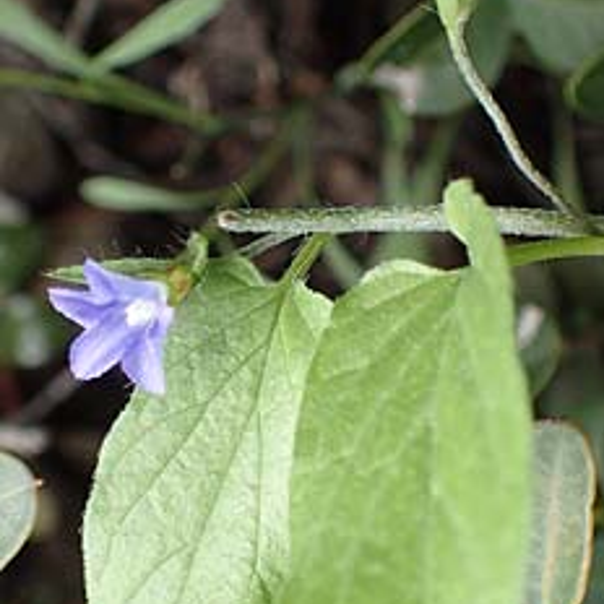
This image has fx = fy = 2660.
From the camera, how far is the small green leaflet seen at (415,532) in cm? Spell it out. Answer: Fourteen centimetres
